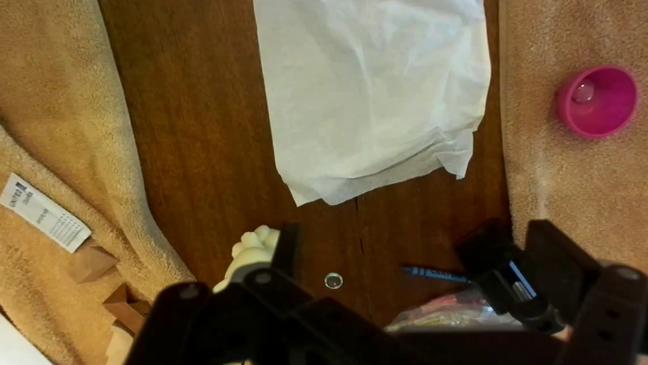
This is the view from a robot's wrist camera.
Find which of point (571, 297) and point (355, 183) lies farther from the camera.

Point (355, 183).

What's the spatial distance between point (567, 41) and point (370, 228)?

9 inches.

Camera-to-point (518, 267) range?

14 inches.

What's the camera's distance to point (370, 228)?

16 inches.

